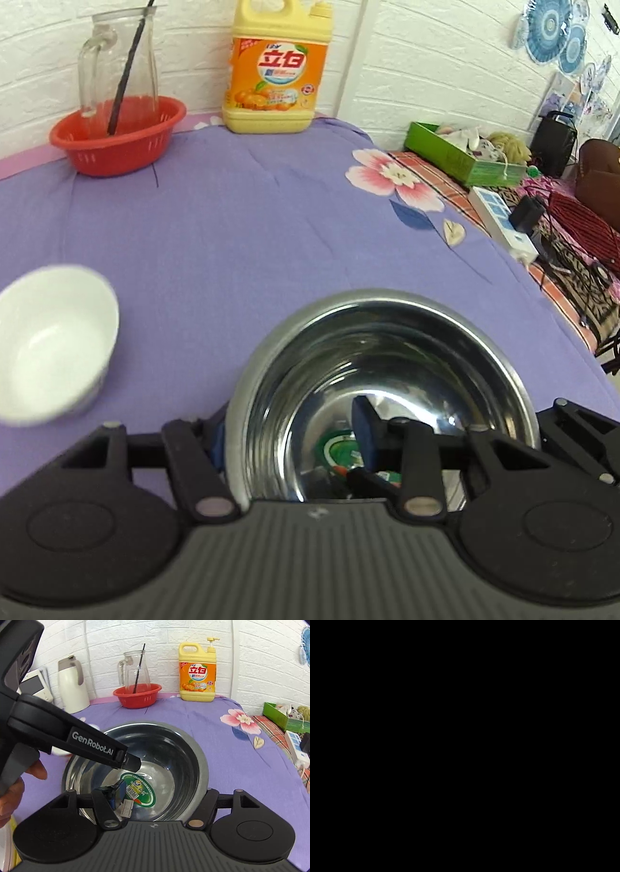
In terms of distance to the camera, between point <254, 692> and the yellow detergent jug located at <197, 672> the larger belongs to point <254, 692>.
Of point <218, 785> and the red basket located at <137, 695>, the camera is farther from the red basket located at <137, 695>.
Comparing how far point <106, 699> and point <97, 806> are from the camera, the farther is point <106, 699>.
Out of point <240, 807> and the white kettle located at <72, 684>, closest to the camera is point <240, 807>.
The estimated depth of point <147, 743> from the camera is 15.6 cm.
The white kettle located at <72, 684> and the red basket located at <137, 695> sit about 30.9 cm from each other.
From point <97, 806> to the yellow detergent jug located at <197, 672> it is 52.7 cm.
